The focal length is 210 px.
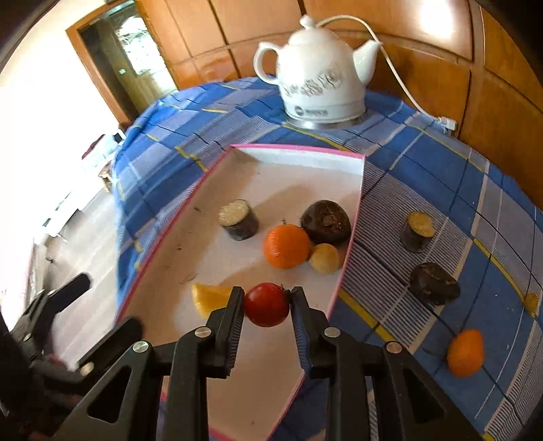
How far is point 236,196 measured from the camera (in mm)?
259

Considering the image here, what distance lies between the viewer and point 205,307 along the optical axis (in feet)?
0.52

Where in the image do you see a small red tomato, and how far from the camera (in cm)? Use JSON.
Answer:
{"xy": [266, 304], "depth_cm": 10.5}

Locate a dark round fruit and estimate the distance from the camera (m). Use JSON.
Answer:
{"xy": [326, 222], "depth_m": 0.177}

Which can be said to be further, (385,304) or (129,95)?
(129,95)

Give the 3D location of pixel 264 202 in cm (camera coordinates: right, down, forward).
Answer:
(-0.3, -4.0, 24.0)

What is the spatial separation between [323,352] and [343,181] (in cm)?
20.0

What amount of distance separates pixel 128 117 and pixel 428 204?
9.386 ft

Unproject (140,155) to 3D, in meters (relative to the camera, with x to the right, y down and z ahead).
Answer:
(-0.350, -0.224, 0.469)

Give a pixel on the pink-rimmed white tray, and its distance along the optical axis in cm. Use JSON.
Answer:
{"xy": [350, 248], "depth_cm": 15.4}

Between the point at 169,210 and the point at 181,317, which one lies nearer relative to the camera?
the point at 181,317

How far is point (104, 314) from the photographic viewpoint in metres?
0.92

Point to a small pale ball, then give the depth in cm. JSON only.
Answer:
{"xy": [326, 258], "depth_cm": 16.2}

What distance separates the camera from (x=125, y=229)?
269mm

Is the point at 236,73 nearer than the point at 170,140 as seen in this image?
No

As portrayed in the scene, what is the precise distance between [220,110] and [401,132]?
427 millimetres

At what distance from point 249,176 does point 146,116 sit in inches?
27.34

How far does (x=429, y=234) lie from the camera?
148 mm

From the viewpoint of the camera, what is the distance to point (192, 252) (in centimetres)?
22.8

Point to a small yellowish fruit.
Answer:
(531, 300)

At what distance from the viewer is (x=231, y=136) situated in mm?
345

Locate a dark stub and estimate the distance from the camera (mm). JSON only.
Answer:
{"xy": [418, 231], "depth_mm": 153}

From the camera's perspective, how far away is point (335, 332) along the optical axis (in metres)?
0.08
